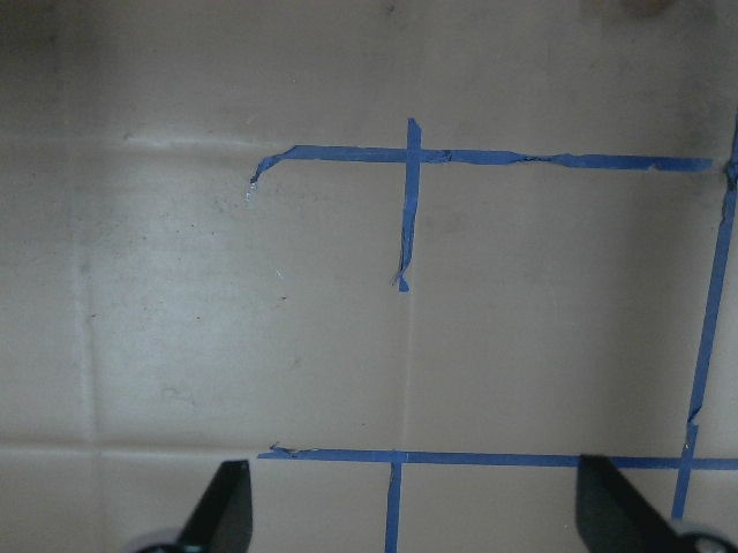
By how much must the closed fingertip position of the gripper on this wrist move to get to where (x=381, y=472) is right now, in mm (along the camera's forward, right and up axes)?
(282, -4, -104)

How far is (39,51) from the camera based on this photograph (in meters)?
0.37

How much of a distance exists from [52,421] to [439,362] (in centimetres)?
31.5

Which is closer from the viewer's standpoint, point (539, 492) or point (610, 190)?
point (610, 190)

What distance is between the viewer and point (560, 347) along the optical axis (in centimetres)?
42.2

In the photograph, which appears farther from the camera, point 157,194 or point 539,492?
point 539,492

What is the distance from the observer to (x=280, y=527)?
451 millimetres

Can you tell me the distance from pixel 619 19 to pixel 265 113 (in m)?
0.26

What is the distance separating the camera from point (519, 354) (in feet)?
1.39

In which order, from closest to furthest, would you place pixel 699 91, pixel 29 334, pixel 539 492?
1. pixel 699 91
2. pixel 29 334
3. pixel 539 492

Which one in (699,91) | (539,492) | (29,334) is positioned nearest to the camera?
(699,91)

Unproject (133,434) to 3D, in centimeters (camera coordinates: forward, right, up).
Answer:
(43.4, -19.3, -12.8)

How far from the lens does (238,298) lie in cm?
41.1

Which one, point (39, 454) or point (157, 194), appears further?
point (39, 454)

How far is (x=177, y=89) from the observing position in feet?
1.25

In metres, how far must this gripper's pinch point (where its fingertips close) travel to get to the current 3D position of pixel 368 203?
0.26

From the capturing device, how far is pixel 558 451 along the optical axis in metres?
0.44

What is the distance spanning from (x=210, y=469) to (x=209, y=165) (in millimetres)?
245

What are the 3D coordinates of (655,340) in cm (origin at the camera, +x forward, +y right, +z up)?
(42.1, 22.3, -5.0)

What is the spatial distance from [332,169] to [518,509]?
31.9 cm

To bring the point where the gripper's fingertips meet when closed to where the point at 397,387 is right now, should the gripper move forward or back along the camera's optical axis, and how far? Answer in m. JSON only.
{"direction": "forward", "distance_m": 0.267}

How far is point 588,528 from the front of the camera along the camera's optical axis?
137 millimetres

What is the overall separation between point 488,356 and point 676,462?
18.6 centimetres

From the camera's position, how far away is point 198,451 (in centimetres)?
43.7

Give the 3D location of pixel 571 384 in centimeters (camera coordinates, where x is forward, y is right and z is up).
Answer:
(42.8, 15.9, -8.6)

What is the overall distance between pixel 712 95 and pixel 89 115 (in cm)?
44.8

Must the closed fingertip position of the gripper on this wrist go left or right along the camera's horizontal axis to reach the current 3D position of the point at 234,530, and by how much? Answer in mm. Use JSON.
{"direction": "left", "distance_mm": 45}
